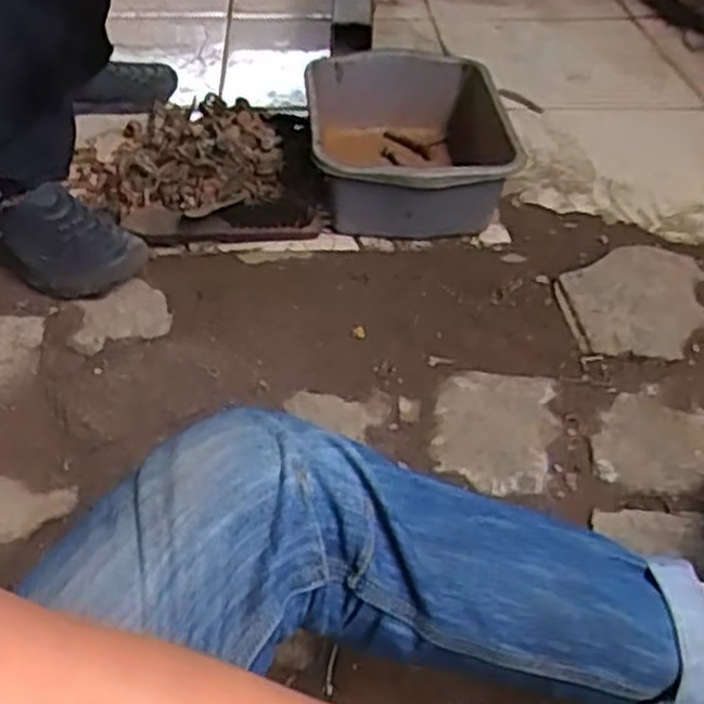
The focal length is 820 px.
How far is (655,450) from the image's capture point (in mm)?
794

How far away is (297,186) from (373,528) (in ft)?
2.370

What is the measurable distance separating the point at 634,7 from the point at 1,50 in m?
1.117

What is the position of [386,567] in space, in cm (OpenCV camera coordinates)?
(2.0, 12.6, 47.6)

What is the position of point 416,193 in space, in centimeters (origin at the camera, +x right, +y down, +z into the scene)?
(7.5, -18.8, 99.0)

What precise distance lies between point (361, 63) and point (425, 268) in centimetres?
35.1

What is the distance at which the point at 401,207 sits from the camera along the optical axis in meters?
1.010

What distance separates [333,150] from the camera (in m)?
1.246

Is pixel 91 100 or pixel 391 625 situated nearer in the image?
pixel 391 625

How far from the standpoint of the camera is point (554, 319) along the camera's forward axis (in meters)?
0.945

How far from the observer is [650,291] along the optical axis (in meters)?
0.960

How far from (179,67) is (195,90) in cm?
6.8

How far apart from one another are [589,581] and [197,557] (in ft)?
0.814

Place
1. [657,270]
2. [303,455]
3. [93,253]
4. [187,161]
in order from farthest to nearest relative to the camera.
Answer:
[187,161] > [657,270] > [93,253] > [303,455]

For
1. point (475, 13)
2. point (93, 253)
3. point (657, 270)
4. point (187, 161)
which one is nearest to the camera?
point (93, 253)

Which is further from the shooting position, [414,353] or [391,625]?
[414,353]

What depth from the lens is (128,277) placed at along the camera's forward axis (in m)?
0.912

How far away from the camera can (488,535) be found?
50.6 centimetres

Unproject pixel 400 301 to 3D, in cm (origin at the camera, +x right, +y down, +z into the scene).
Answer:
(5.7, -6.0, 97.3)

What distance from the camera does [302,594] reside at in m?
0.444

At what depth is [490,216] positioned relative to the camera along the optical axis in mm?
1043

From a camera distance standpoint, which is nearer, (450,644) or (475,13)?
(450,644)

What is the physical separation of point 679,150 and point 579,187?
22.4cm
